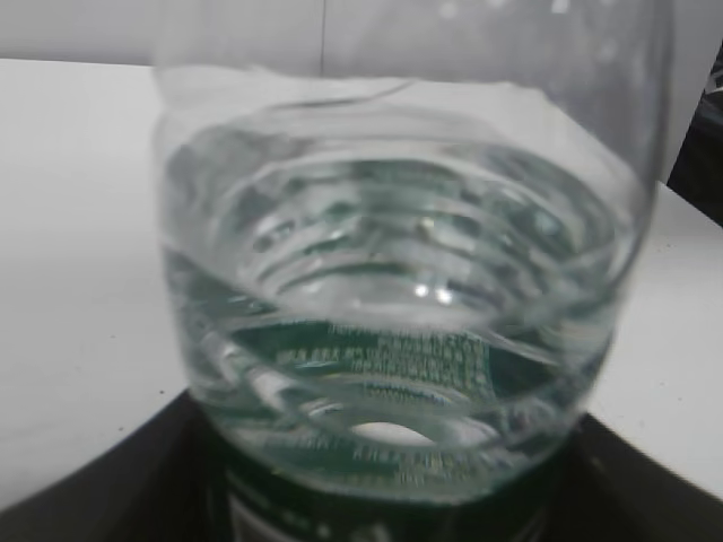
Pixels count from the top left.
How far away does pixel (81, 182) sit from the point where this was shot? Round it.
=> Looks like 0.29 m.
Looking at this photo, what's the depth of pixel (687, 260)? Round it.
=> Estimated at 0.30 m.
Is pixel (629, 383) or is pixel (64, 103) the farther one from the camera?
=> Pixel (64, 103) is further away.
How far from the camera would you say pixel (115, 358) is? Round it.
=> 0.18 m.
